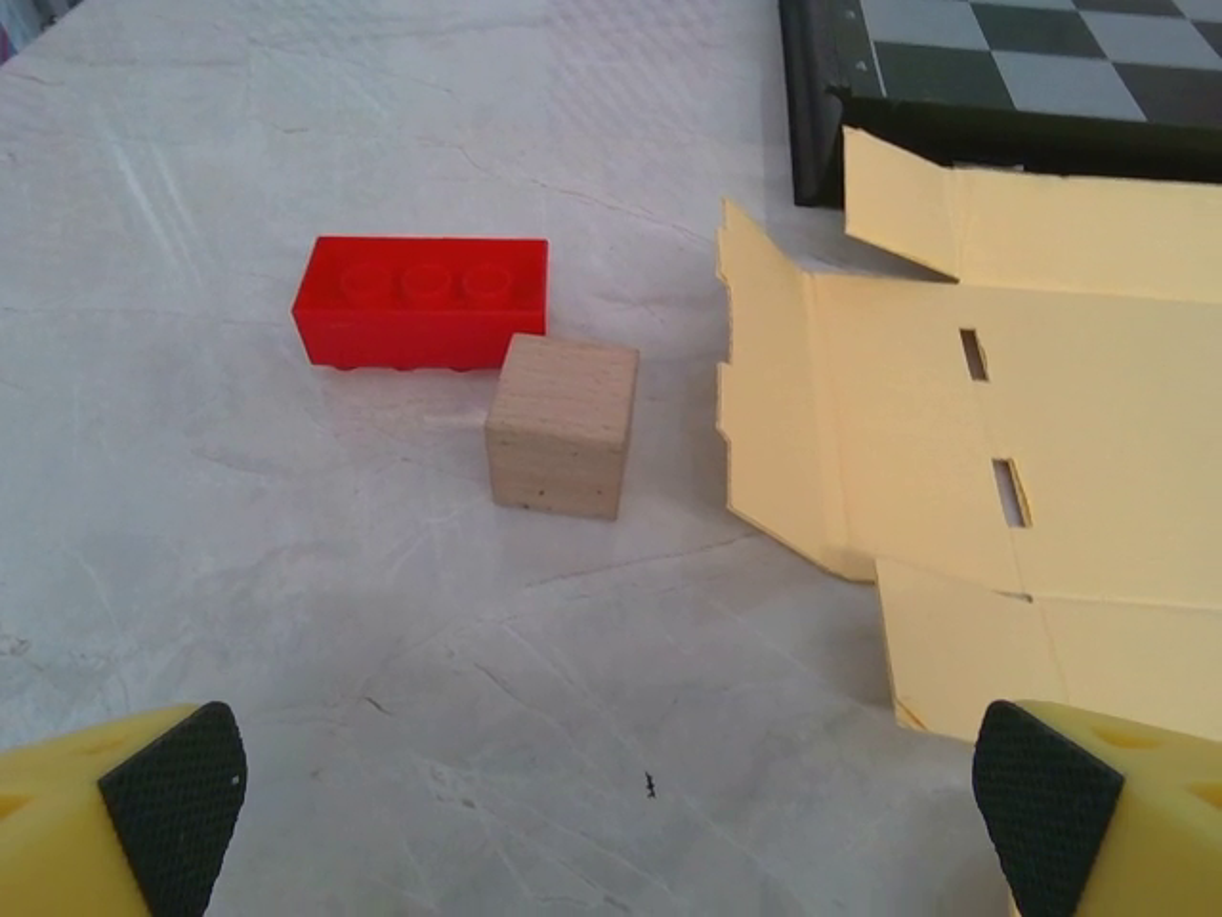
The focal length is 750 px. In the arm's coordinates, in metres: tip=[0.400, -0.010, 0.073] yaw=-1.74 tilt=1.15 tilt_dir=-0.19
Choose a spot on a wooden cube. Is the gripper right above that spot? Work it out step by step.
Wooden cube: at (562, 425)
Where the gripper would land: (588, 853)
Error right in the image ≈ -0.007 m
Error up in the image ≈ 0.076 m
Image right, in the arm's axes = (cos(yaw), sin(yaw)) = (cos(-1.74), sin(-1.74)) = (-0.168, -0.986)
Image up, in the arm's axes = (-sin(yaw), cos(yaw)) = (0.986, -0.168)
Move = error right · image right + error up · image up = -0.007 · (-0.168, -0.986) + 0.076 · (0.986, -0.168) = (0.076, -0.006) m
New position = tip + move = (0.400, -0.010) + (0.076, -0.006) = (0.476, -0.016) m
Length of the move = √(0.076² + (-0.006)²) = 0.076 m
Lined up (within 0.02 m)? 0.076 ≥ 0.02, so no
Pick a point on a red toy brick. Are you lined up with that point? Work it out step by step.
Red toy brick: at (421, 300)
Where the gripper would land: (588, 853)
Error right in the image ≈ -0.044 m
Error up in the image ≈ 0.120 m
Image right, in the arm's axes = (cos(yaw), sin(yaw)) = (cos(-1.74), sin(-1.74)) = (-0.168, -0.986)
Image up, in the arm's axes = (-sin(yaw), cos(yaw)) = (0.986, -0.168)
Move = error right · image right + error up · image up = -0.044 · (-0.168, -0.986) + 0.120 · (0.986, -0.168) = (0.126, 0.023) m
New position = tip + move = (0.400, -0.010) + (0.126, 0.023) = (0.526, 0.013) m
Length of the move = √(0.126² + 0.023²) = 0.128 m
Lined up (within 0.02 m)? 0.128 ≥ 0.02, so no
